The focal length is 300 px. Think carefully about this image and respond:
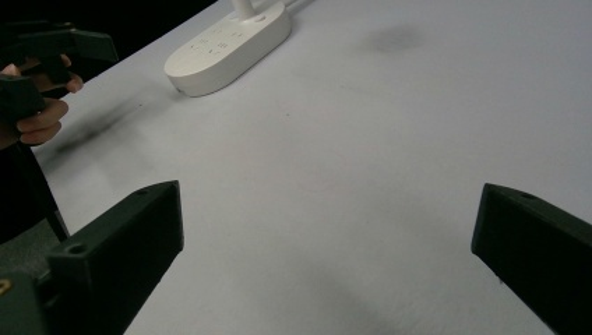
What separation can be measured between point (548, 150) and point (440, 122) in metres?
0.065

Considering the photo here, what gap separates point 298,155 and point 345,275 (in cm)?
10.5

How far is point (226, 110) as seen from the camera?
31.9cm

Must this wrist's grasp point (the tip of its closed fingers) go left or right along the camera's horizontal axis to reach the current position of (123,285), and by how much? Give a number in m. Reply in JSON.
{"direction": "left", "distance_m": 0.047}

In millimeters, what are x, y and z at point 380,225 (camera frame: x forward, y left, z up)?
(185, -52, -36)

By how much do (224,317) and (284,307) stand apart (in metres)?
0.037

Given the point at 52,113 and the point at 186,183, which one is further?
the point at 52,113

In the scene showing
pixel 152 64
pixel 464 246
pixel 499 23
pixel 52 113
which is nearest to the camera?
pixel 464 246

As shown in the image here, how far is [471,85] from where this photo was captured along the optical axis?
0.237 m

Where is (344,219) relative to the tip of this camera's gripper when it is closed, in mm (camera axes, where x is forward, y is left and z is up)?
(83, -22, -27)

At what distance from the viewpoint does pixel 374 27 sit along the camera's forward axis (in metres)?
0.340

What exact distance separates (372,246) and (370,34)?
0.250 meters

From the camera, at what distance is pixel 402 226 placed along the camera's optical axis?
0.590 ft

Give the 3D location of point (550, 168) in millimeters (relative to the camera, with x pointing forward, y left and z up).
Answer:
(175, -148, -1)

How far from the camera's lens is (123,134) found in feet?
1.158

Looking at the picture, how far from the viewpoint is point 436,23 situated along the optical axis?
308 millimetres

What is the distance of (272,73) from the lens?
13.48 inches

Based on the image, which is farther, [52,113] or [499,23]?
[52,113]

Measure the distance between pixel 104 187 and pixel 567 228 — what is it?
34.0 centimetres

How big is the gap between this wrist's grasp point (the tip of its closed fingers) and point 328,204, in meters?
0.096

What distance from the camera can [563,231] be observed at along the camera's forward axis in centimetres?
6.5

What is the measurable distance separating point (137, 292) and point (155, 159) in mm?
253

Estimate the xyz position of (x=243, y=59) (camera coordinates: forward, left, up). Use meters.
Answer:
(0.353, 0.060, 0.126)

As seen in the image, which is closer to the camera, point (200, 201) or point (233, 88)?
point (200, 201)

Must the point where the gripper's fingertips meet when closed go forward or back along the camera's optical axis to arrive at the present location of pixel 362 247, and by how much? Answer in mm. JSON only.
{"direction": "forward", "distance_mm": 67}

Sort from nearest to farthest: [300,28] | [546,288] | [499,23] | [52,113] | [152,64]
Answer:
[546,288]
[499,23]
[52,113]
[300,28]
[152,64]

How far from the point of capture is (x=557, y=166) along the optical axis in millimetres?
174
